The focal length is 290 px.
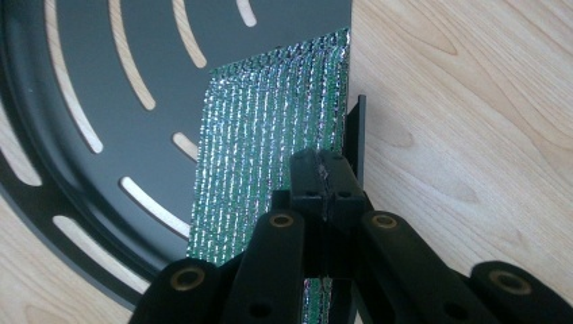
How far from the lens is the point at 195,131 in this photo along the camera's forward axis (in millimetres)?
177

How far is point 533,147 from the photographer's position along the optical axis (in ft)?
0.579

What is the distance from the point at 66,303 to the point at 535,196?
0.281 meters

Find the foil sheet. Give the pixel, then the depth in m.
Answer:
(270, 127), 0.143 m

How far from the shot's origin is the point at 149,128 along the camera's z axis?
0.177 metres

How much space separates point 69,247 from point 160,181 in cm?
5.4

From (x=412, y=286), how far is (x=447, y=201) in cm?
14.2

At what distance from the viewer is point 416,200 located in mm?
173

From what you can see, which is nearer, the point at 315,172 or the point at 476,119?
the point at 315,172

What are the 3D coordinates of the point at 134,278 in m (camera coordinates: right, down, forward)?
(-0.087, 0.068, 0.168)

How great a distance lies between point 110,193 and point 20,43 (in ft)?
0.363

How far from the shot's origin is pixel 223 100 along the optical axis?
0.169 meters

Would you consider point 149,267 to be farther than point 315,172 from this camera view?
Yes

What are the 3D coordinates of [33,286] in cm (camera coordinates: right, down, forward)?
(-14.5, 7.2, 16.8)

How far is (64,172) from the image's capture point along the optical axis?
6.81 inches

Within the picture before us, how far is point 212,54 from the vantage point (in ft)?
0.596

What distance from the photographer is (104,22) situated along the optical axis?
184 millimetres
